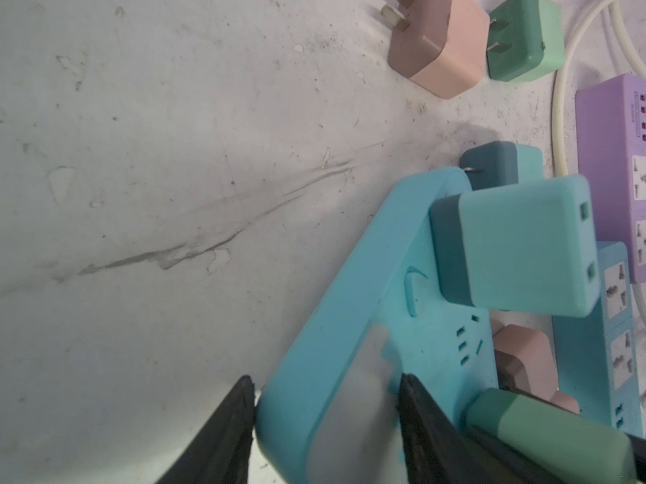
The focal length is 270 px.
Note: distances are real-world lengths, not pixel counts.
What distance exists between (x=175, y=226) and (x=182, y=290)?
2.4 centimetres

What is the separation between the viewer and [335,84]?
0.445 feet

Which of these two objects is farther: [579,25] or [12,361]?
[579,25]

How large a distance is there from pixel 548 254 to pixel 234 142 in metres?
0.12

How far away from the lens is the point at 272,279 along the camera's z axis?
0.12 metres

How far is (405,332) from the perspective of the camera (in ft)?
0.32

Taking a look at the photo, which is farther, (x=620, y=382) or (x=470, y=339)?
(x=620, y=382)

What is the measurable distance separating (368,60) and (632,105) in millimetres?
235

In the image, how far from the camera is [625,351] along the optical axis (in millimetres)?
201

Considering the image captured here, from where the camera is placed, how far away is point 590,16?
22.3 cm

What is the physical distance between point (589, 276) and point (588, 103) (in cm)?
23.7

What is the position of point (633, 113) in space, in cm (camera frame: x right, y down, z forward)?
(25.0, -9.6, 21.0)

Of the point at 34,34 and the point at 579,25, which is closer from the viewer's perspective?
the point at 34,34

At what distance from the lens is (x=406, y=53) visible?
0.14m

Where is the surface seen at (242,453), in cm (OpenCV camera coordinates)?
(-2.4, 6.0, 8.4)

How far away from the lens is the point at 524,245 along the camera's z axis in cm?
8.4

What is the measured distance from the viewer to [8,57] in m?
0.09

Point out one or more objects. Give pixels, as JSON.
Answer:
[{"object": "teal power strip", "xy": [350, 272]}]
